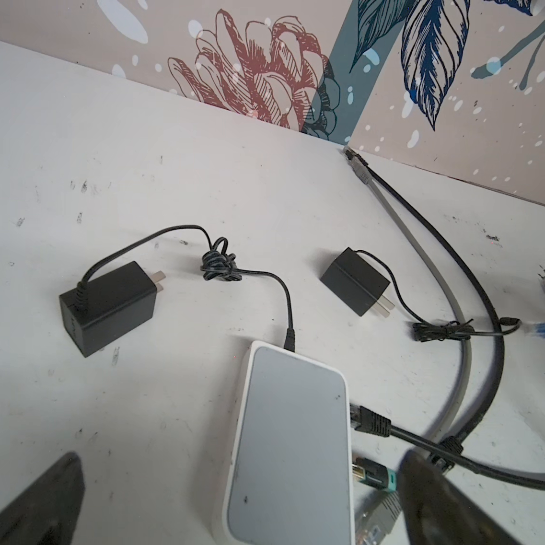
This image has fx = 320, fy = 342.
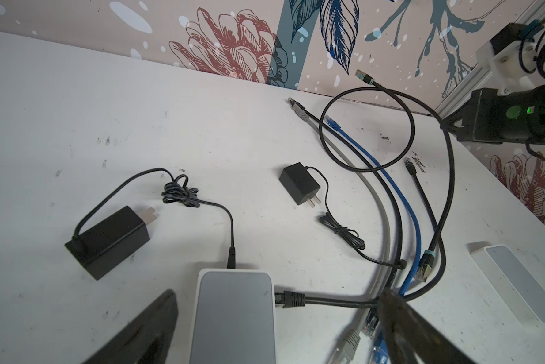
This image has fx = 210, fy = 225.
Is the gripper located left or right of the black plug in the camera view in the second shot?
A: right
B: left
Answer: A
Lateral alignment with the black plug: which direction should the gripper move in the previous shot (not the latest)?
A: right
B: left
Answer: B
